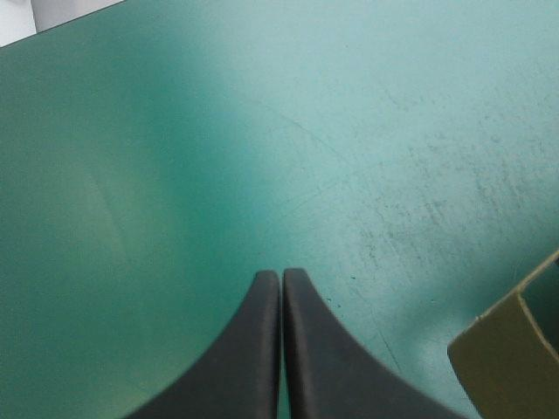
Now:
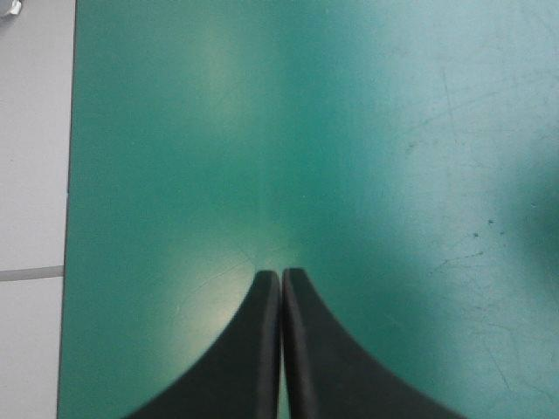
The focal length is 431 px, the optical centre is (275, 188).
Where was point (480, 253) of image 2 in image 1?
hidden
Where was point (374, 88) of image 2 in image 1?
[220, 211]
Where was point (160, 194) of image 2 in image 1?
[48, 347]
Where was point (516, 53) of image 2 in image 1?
[312, 168]
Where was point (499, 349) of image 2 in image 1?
hidden
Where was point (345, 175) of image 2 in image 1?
[212, 286]
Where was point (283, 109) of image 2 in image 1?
[151, 243]
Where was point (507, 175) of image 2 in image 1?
[328, 256]
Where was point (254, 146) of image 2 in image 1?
[131, 280]
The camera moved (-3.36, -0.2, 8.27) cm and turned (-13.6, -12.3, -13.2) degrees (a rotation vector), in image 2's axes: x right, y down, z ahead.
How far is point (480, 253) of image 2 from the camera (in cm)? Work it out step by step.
In image 1: hidden, so can't triangulate
Depth by eye ≈ 30.3 cm
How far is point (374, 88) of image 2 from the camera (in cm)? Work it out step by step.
In image 1: (220, 211)
Lens distortion: small
With the camera's turn undone = (220, 211) rotated by (13.6, 12.3, 13.2) degrees = (321, 106)
Parallax in x = 321 - 374 = -53 px
Pixels from centre = 321 - 275 = 46 px
Depth = (focal length * move right - pixels from centre * move ahead) / parallax = (431 * (-3.36) - 46 * 8.27) / (-53) = (-1448.16 - 380.42) / (-53) = -1828.58 / (-53) = 34.5 cm
